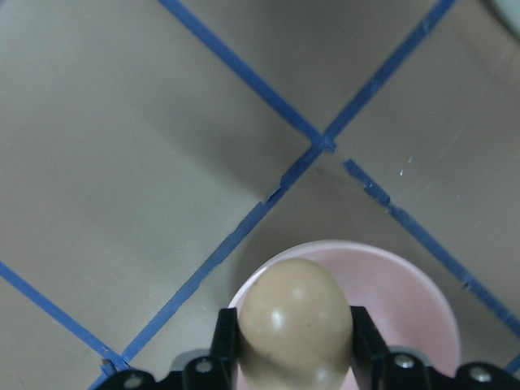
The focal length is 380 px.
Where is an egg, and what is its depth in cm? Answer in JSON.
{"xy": [295, 318], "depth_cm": 13.3}
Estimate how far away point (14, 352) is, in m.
0.304
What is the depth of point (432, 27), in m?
0.261
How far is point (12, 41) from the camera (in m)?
0.270
